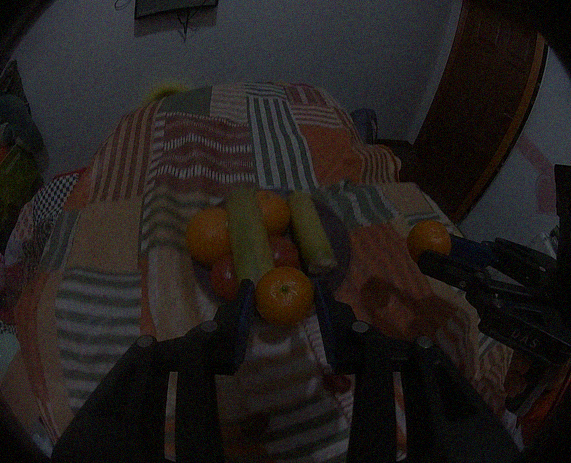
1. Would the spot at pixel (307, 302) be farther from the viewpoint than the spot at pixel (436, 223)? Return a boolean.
False
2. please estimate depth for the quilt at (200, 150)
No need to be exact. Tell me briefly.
The quilt at (200, 150) sits about 32cm away.
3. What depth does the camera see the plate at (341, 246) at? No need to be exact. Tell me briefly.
Depth: 26cm.
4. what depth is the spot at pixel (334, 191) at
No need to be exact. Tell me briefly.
34cm or so.
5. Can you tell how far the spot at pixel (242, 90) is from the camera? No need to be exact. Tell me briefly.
It's roughly 45cm from the lens.
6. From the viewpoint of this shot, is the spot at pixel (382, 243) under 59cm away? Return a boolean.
True
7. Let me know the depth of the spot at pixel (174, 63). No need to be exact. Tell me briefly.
The spot at pixel (174, 63) sits about 74cm away.
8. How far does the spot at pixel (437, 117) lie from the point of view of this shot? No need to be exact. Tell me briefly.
That's 146cm.
